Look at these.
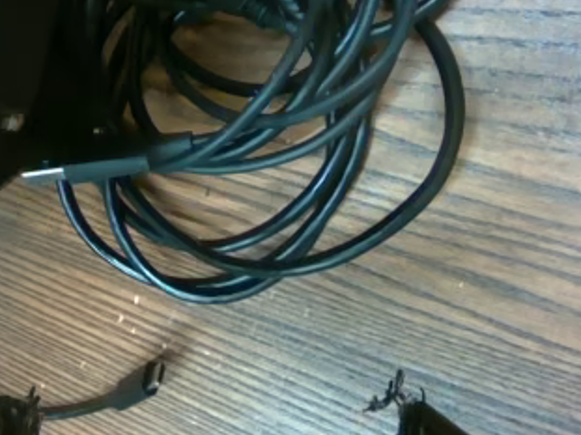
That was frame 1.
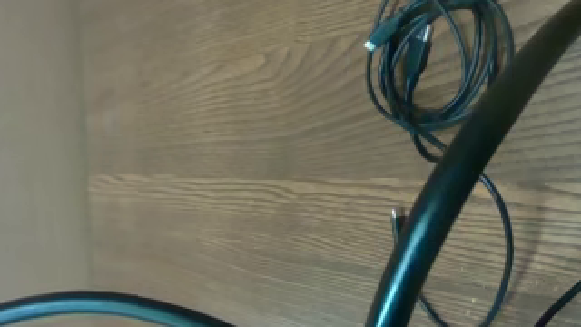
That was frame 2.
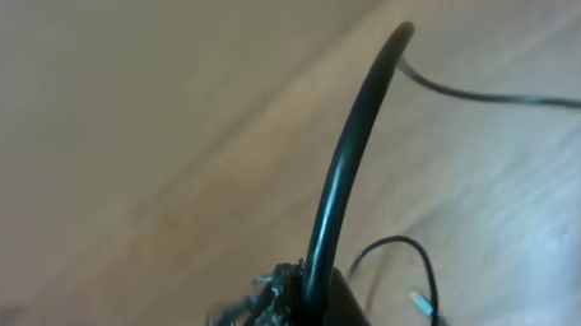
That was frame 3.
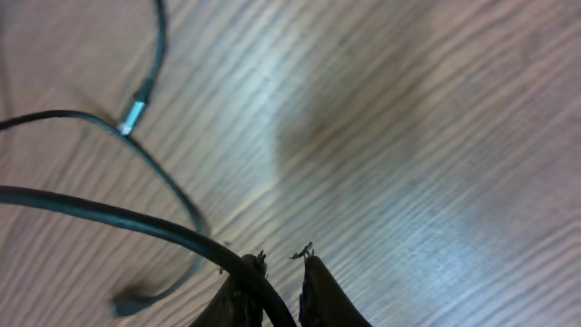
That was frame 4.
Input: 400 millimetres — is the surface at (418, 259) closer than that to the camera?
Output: Yep
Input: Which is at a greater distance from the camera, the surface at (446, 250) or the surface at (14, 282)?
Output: The surface at (14, 282)
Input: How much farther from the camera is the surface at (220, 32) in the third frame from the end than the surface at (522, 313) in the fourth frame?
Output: 422 millimetres
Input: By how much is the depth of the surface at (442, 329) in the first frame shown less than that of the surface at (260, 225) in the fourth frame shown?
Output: 29 millimetres
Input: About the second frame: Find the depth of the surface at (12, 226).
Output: 886 millimetres
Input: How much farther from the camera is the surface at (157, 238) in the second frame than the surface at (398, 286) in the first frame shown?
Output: 586 millimetres
